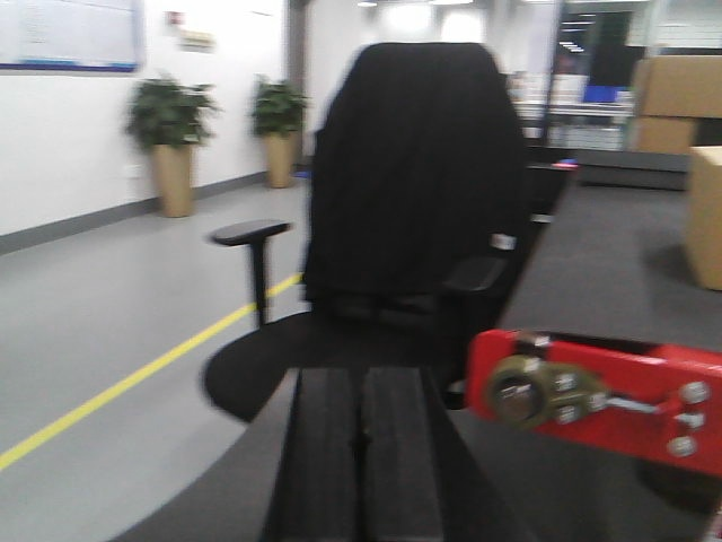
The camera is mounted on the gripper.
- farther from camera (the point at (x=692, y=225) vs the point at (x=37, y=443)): the point at (x=37, y=443)
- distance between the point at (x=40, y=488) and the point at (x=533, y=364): 5.2 ft
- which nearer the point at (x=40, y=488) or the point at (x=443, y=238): the point at (x=443, y=238)
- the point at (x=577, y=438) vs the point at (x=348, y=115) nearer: the point at (x=577, y=438)
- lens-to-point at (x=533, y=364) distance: 1.0 ft
